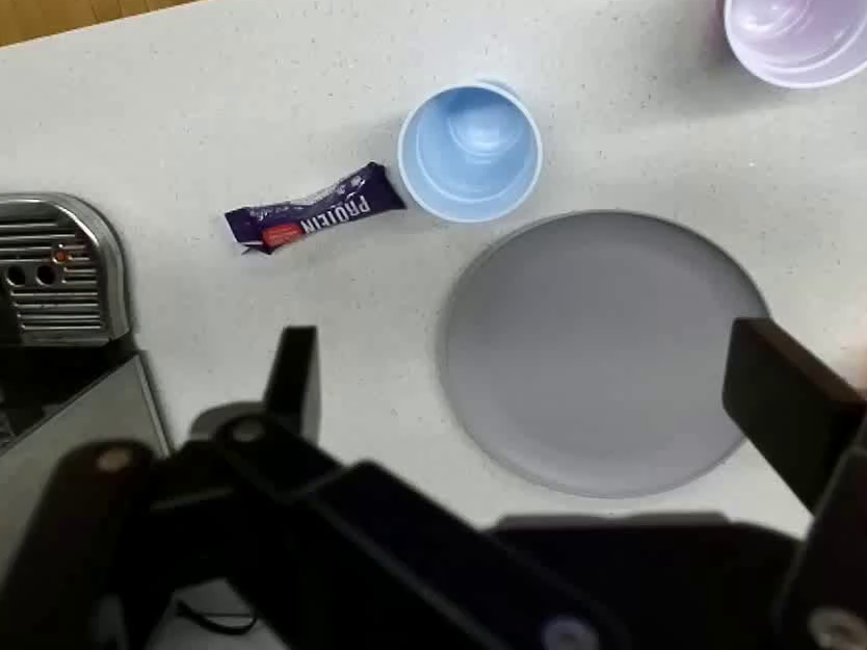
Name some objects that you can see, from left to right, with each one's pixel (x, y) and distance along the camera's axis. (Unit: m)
purple protein bar: [368, 191], 0.603 m
light blue cup: [471, 152], 0.546 m
gray round plate: [585, 354], 0.632 m

